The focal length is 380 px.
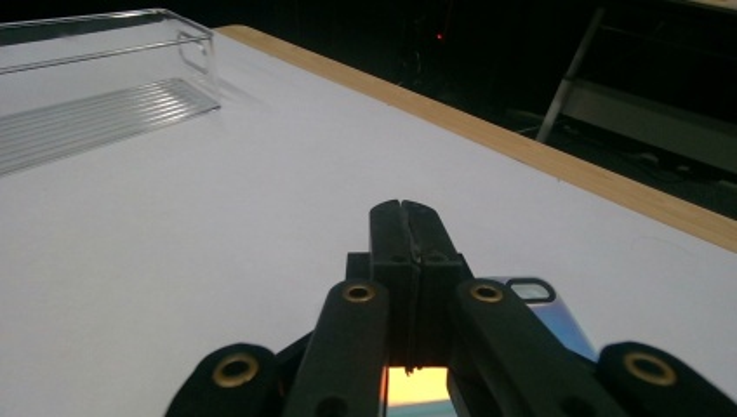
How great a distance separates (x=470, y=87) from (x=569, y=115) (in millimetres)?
427

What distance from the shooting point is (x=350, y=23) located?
4.868 ft

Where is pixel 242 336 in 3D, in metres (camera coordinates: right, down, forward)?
(-0.067, 0.069, 0.203)

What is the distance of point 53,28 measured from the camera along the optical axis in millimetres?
371

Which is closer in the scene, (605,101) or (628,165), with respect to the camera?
(605,101)

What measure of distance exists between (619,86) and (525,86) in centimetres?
34.0

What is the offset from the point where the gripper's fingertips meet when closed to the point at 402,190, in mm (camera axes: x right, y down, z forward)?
(20, -21, 202)

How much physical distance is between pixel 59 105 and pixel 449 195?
375 millimetres

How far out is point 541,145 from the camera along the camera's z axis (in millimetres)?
433

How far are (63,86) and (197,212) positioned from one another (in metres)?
0.260

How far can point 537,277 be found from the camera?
0.833 ft

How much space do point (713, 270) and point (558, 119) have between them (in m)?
1.417

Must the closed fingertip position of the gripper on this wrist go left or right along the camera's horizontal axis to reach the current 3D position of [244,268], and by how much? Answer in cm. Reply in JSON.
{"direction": "left", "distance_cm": 8.6}

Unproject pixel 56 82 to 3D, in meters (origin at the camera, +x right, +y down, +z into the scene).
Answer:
(-0.322, -0.130, 0.388)

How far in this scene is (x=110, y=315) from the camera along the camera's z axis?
0.204 m

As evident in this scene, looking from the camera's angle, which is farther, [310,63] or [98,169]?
[310,63]

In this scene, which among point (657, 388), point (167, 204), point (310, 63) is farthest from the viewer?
point (310, 63)

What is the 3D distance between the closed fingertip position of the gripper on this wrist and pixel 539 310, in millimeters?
160

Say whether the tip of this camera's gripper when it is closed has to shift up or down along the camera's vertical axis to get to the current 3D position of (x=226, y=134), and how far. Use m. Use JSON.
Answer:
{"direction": "up", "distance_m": 0.075}

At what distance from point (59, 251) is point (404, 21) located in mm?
1470

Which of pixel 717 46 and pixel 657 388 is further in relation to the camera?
pixel 717 46

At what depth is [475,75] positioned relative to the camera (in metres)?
1.638

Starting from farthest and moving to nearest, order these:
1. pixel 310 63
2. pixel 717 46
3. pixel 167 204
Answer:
pixel 717 46
pixel 310 63
pixel 167 204

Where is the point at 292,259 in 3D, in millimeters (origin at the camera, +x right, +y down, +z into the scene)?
(-49, 34, 247)

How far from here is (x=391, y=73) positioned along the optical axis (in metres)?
1.574

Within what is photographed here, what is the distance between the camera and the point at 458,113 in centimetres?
47.5

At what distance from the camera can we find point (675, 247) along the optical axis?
290 mm
